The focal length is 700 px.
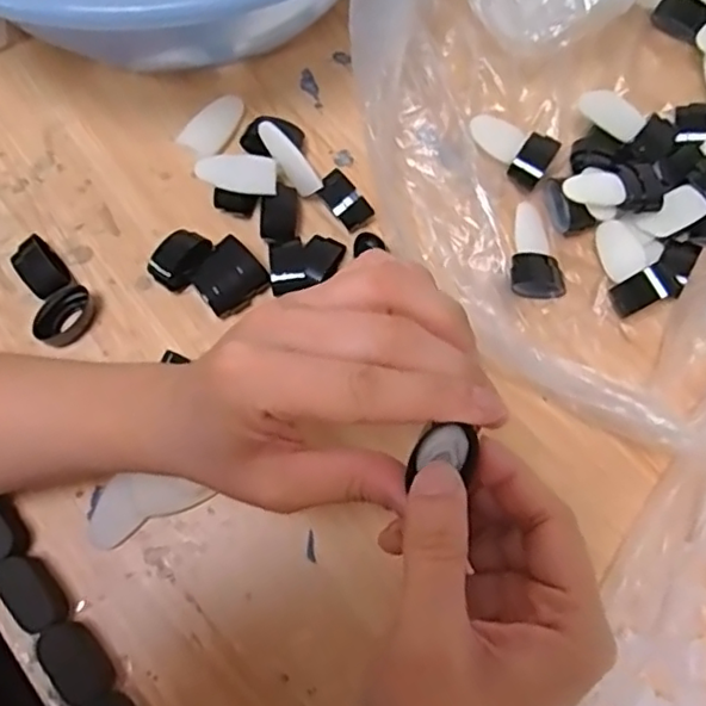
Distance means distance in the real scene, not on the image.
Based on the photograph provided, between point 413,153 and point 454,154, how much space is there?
0.024 metres

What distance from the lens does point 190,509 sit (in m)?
0.341

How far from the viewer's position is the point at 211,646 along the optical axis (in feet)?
1.069

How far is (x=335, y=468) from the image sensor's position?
232 mm

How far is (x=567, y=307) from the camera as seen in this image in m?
0.380

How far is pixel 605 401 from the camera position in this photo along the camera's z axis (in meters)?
0.319

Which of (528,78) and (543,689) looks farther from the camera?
(528,78)

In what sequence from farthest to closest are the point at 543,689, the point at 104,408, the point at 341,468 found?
the point at 104,408
the point at 341,468
the point at 543,689

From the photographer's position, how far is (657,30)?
1.434ft

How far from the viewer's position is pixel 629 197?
362 millimetres

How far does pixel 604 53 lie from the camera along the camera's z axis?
1.396ft

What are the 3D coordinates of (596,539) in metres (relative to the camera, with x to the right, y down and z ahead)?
(0.123, 0.094, 0.352)

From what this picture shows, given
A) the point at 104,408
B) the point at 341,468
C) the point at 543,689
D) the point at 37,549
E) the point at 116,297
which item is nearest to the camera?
the point at 543,689

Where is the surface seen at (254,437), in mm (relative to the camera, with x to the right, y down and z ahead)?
(-32, 27, 226)

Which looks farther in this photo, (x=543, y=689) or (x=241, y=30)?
(x=241, y=30)

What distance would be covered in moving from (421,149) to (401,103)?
0.095ft

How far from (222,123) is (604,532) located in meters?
0.306

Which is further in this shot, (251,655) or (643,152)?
(643,152)

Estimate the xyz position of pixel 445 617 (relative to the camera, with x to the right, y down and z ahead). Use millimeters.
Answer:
(25, 72, 191)

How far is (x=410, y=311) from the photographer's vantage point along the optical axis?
0.742 feet

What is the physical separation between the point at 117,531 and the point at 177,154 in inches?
8.22

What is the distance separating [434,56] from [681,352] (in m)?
0.209

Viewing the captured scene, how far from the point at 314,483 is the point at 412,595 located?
0.056 metres
